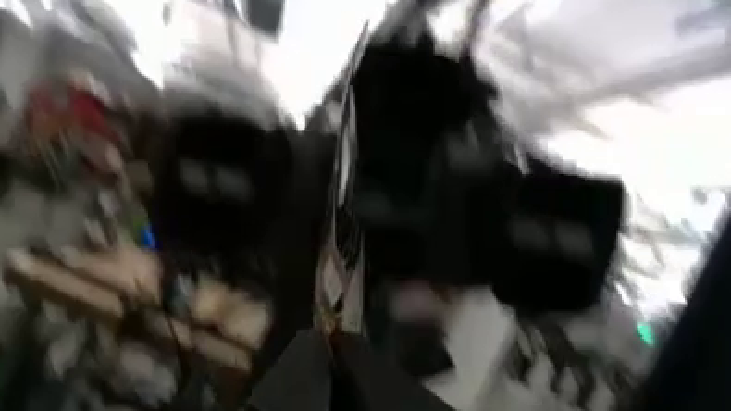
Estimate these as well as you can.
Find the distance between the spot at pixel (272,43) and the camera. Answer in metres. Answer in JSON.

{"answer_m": 4.410}

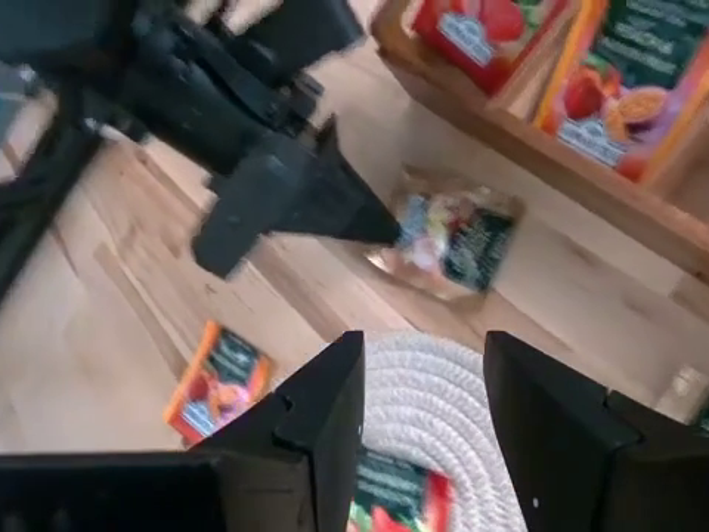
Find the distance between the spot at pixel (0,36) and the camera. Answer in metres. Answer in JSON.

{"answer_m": 0.145}

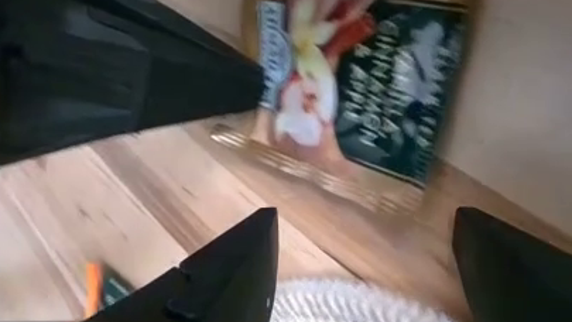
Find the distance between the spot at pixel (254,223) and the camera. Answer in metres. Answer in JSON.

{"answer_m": 0.096}

